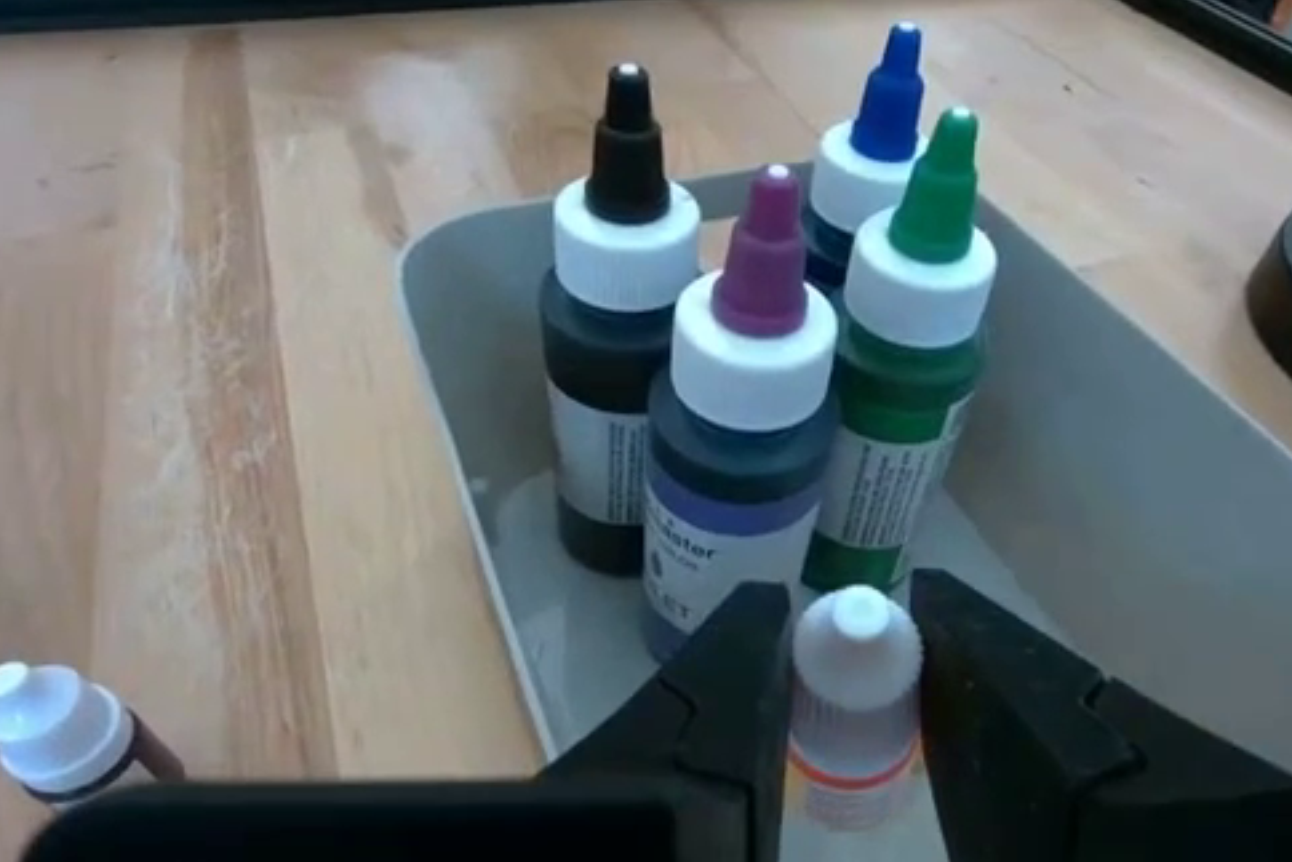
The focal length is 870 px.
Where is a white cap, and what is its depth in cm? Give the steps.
Location: (628, 265)
Edges: (554, 243), (698, 251)
Apparent size = sqrt((698 - 554)^2 + (251 - 243)^2) = 144 px
Physical size ≈ 2.7 cm
Distance from the camera = focal length * physical size / apparent size = 870 * 2.7 / 144 = 16.3 cm
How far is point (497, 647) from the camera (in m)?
0.20
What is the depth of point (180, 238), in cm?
30.2
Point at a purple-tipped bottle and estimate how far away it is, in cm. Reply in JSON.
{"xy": [740, 398], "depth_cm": 14.3}
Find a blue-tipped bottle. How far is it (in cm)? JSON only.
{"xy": [871, 148], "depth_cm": 18.3}
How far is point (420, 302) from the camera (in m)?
0.18
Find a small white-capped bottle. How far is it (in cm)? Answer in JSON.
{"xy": [858, 639], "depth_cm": 9.0}
